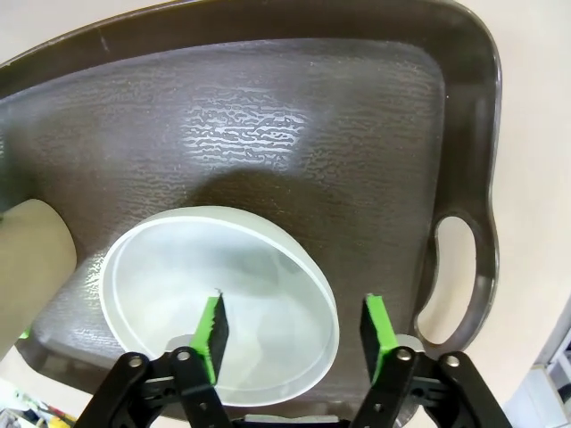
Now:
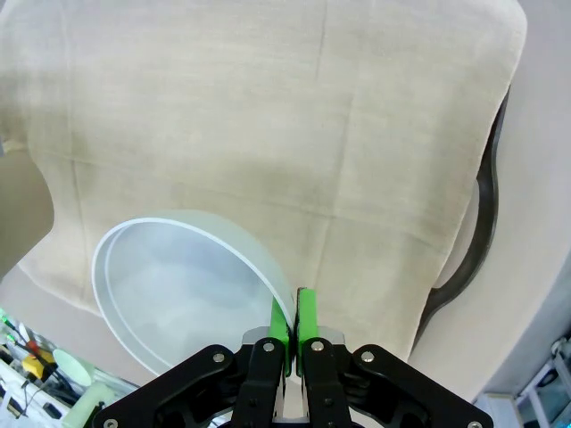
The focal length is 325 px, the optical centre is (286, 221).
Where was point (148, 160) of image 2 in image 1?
[100, 255]
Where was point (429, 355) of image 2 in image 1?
hidden
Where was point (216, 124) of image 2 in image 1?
[156, 211]
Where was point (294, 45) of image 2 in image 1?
[220, 105]
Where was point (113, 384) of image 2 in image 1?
out of view
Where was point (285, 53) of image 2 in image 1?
[211, 117]
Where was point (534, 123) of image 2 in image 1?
[533, 136]
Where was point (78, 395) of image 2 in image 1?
out of view
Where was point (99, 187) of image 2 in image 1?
[64, 283]
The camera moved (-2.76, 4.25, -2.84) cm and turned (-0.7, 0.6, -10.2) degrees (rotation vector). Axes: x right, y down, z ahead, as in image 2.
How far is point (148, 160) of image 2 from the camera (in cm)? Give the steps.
Same point in image 1: (100, 255)
Lens distortion: too large to triangulate
Depth ≈ 21.9 cm
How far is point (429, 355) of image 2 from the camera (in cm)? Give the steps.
Same point in image 1: hidden, so can't triangulate
Depth ≈ 25.9 cm
